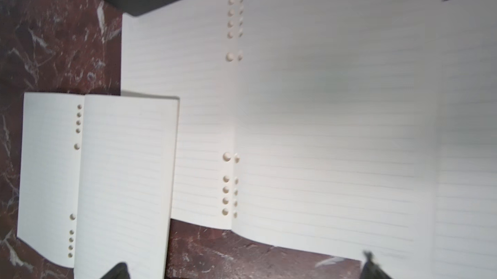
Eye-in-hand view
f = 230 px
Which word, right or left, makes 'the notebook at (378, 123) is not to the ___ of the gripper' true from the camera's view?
left

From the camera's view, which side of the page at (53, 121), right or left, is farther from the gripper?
left

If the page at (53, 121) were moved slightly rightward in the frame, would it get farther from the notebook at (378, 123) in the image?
no

